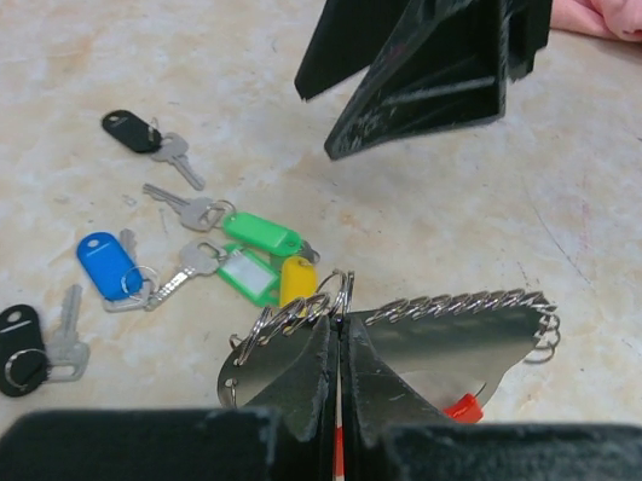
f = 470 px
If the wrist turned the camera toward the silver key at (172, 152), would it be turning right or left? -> left
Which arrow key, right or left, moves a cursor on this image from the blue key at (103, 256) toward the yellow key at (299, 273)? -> right
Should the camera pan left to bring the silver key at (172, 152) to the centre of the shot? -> yes
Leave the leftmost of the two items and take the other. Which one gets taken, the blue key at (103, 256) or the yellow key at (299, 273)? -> the yellow key
